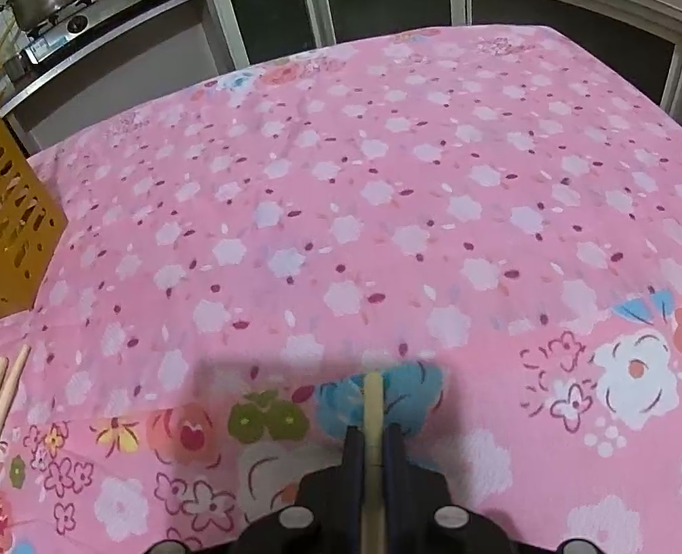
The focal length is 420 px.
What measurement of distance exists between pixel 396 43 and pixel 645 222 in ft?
0.816

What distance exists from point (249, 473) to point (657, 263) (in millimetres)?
180

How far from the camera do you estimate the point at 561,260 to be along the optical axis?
15.1cm

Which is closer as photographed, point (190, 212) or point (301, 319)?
point (301, 319)

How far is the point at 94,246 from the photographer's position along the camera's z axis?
20.9cm

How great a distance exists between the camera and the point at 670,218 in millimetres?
155

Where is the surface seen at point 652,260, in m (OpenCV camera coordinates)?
(0.132, -0.011, 0.142)

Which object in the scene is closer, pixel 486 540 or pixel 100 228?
pixel 486 540

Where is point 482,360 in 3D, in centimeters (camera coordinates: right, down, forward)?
(4.7, 2.7, 13.1)

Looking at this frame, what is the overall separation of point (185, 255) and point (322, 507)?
0.142 m

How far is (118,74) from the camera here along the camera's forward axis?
0.907m

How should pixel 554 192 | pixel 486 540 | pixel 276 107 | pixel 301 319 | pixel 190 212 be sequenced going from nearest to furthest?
pixel 486 540 → pixel 301 319 → pixel 554 192 → pixel 190 212 → pixel 276 107

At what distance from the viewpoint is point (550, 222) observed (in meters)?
0.165

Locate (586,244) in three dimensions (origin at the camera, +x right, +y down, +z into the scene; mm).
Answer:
(102, -16, 154)

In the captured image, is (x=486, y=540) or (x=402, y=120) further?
(x=402, y=120)

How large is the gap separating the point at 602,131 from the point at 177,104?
0.310 meters

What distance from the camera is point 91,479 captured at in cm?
12.5

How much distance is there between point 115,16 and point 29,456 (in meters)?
1.112

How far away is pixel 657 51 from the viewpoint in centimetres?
49.9

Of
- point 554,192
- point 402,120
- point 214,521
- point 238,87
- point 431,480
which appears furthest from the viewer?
point 238,87

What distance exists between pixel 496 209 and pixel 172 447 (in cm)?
16.2

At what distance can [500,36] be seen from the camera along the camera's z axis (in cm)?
30.3

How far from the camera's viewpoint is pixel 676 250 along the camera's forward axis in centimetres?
14.3
